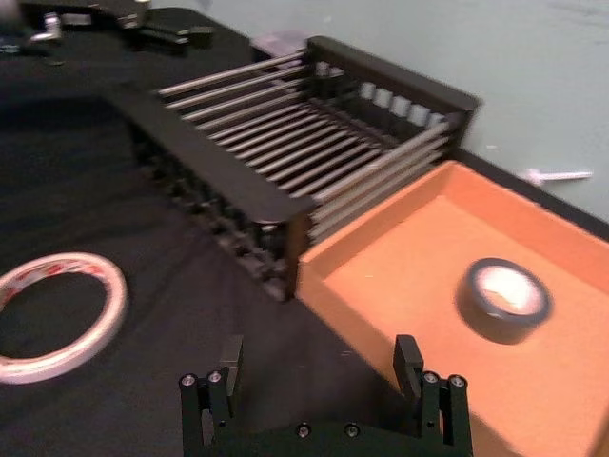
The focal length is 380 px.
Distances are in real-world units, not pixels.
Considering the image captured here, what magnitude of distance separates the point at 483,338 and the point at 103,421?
24.6cm

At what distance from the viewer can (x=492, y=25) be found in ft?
1.266

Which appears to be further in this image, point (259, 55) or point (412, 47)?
point (259, 55)

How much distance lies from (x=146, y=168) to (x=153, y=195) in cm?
4.1

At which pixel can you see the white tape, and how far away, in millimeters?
[57,315], 250 millimeters

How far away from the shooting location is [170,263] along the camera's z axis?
11.44 inches

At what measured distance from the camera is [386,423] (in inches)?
8.55

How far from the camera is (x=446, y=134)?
33.7 cm

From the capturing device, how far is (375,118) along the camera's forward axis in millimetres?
424

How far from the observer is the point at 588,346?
264 mm

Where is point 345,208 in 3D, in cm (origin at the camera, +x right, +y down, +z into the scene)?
(2.9, -1.9, 27.8)

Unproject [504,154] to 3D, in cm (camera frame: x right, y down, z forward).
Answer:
(23.0, -9.2, 43.2)

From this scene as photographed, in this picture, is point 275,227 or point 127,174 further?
point 127,174

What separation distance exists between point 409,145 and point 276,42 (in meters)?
0.333

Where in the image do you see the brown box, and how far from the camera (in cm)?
(400, 268), 30.4 cm

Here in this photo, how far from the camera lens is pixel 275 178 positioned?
1.177 feet

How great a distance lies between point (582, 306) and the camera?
291 mm

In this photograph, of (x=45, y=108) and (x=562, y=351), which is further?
(x=45, y=108)

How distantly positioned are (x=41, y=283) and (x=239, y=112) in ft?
0.822
